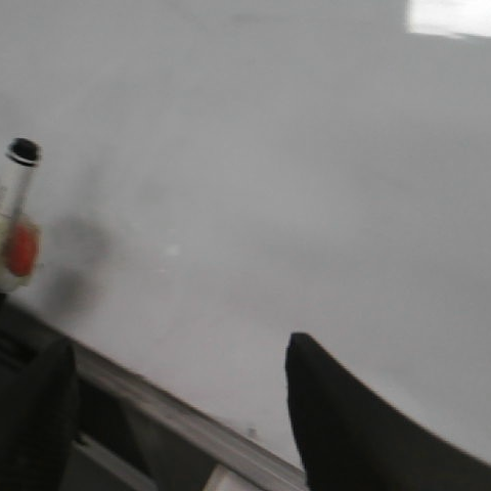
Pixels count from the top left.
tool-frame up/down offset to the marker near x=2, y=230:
down by 2.1 centimetres
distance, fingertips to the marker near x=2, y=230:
18.1 centimetres
